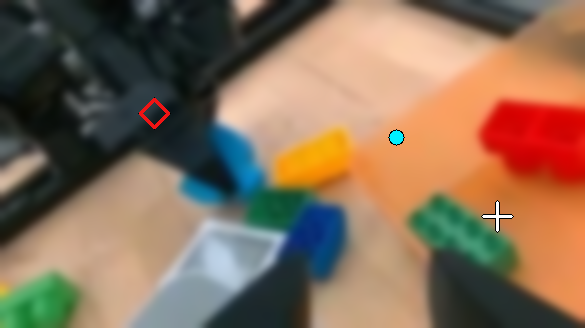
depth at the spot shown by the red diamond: 39.3 cm.
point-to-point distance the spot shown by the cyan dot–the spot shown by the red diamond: 15.5 cm.
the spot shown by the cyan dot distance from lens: 37.1 cm.
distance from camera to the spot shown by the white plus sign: 36.7 cm.
